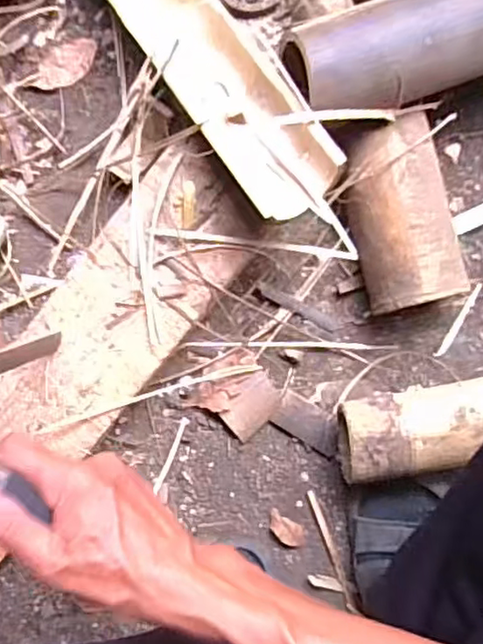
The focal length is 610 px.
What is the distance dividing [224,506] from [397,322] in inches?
9.82

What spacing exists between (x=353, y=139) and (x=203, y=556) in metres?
0.393

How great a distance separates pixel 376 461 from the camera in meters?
0.537

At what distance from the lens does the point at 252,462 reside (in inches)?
24.28

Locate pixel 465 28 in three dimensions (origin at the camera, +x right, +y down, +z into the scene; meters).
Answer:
(0.165, -0.214, 0.523)

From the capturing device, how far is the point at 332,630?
295 mm

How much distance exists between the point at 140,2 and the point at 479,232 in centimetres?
37.6

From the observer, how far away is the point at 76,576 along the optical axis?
0.286 meters

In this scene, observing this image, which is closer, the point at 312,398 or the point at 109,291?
the point at 109,291

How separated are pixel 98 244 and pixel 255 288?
6.09 inches

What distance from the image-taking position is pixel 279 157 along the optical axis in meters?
0.529

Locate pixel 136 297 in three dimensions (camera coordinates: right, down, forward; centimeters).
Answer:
(-9.7, -2.0, 56.0)

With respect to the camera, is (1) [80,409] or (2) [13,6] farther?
(2) [13,6]

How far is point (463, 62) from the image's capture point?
0.531 meters

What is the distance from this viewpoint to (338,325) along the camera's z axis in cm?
62.0

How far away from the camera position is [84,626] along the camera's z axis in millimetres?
580

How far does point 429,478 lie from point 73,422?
0.336 m

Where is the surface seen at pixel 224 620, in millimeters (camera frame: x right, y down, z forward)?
(-8, 152, 290)

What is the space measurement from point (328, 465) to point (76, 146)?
408mm

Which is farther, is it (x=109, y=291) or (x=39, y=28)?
(x=39, y=28)

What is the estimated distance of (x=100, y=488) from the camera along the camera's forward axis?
0.301 m
